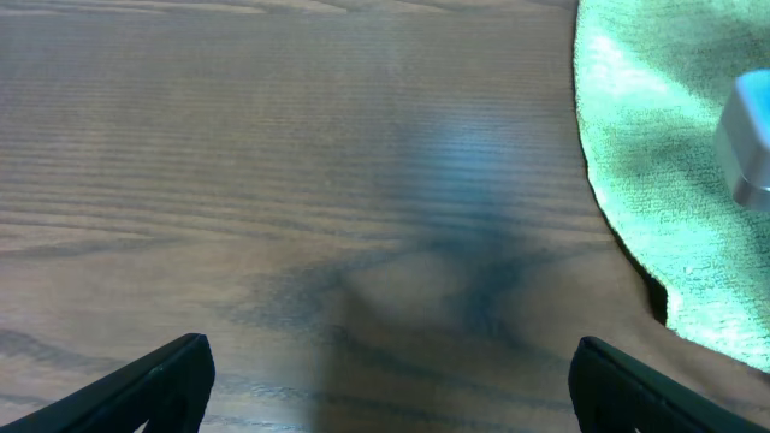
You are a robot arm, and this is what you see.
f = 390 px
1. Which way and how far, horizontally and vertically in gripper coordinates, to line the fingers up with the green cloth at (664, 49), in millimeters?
Right by 186 mm, up by 59 mm.
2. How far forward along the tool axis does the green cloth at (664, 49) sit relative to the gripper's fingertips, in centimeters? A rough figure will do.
21 cm.
